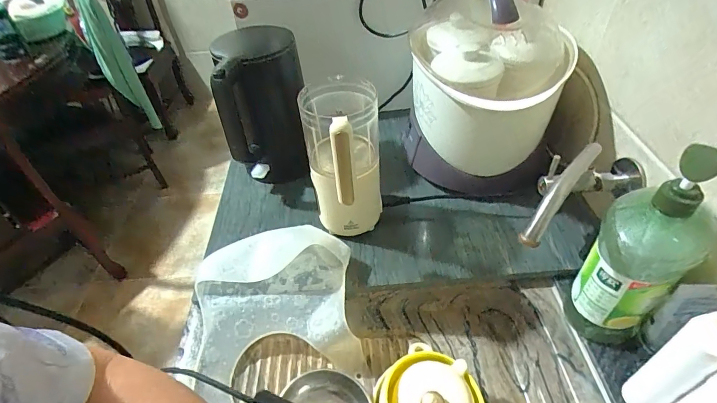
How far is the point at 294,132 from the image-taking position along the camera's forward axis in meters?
0.679

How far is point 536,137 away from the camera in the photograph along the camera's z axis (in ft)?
2.052

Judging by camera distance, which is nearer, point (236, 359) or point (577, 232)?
point (236, 359)

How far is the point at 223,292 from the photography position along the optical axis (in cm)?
58.8

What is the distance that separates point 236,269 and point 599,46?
0.656 metres

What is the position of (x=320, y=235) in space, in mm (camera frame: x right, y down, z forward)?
(-55, 50, 567)

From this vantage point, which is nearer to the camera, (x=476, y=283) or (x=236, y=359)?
(x=236, y=359)

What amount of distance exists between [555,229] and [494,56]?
29.2 cm

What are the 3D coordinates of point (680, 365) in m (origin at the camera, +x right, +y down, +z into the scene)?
(0.312, 0.159, 0.377)

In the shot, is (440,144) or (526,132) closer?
(526,132)

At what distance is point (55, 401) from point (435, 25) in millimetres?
709

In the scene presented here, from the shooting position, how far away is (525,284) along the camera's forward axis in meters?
0.592

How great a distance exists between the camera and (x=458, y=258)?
59.4 cm

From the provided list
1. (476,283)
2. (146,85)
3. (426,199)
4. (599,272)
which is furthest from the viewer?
(146,85)

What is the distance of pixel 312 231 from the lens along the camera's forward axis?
22.90 inches

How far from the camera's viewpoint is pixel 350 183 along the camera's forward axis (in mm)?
496

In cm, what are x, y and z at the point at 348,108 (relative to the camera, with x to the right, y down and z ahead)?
(-1.6, -14.6, 61.4)

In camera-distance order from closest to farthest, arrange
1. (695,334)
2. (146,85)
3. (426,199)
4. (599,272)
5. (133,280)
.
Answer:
1. (695,334)
2. (599,272)
3. (426,199)
4. (133,280)
5. (146,85)

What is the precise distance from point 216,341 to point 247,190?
0.991ft

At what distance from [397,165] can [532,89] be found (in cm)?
28.4

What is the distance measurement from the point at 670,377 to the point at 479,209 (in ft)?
1.116

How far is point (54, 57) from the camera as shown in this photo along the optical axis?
4.763 feet

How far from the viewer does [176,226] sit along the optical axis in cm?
191.0
